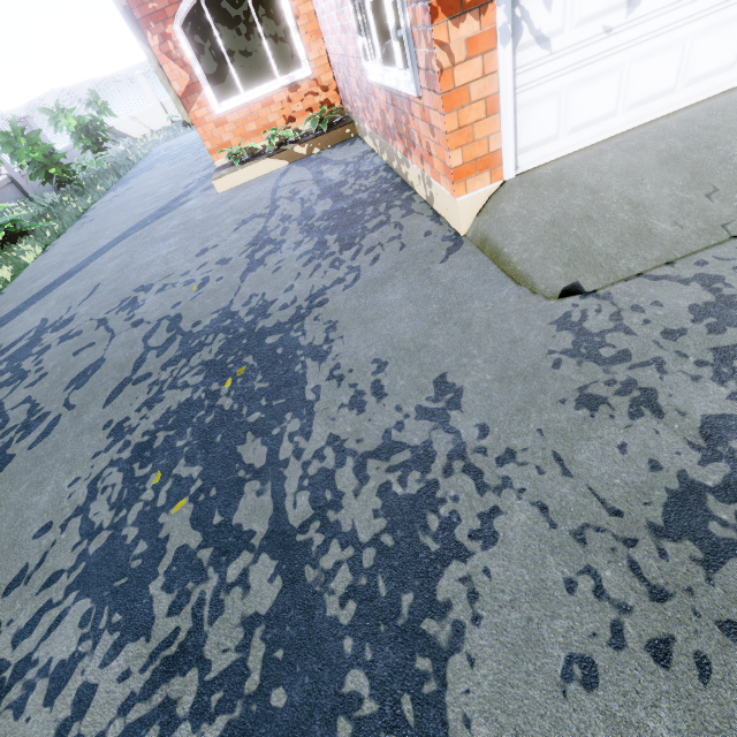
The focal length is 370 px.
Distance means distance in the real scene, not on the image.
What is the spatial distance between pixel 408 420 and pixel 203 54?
8.08 m

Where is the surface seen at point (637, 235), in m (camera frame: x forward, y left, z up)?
(2.51, -1.83, 0.91)

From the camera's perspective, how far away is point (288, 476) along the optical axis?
6.95 ft

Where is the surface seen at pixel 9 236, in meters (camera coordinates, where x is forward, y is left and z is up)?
(9.39, 9.14, 3.36)

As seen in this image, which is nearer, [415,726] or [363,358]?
[415,726]

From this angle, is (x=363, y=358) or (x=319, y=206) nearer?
(x=363, y=358)

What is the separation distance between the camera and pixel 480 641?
136 centimetres

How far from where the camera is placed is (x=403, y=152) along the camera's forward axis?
4.26 m

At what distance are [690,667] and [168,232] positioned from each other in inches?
299

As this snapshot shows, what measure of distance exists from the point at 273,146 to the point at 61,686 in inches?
325

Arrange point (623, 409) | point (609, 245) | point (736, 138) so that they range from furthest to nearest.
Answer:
point (736, 138) → point (609, 245) → point (623, 409)

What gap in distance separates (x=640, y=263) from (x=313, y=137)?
643 centimetres

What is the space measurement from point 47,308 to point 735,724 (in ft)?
24.9

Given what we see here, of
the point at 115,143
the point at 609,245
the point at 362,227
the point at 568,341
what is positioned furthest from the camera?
the point at 115,143

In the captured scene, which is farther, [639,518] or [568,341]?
[568,341]

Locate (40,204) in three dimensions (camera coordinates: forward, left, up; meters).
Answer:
(12.71, 11.30, 5.66)

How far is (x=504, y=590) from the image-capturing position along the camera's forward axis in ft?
4.73

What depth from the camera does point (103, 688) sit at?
5.36 ft

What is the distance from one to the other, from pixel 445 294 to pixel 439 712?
2.38 metres

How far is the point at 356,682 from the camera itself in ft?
4.54

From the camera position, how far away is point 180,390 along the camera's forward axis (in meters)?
3.02

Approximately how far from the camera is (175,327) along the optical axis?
150 inches

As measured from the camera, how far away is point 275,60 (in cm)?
686
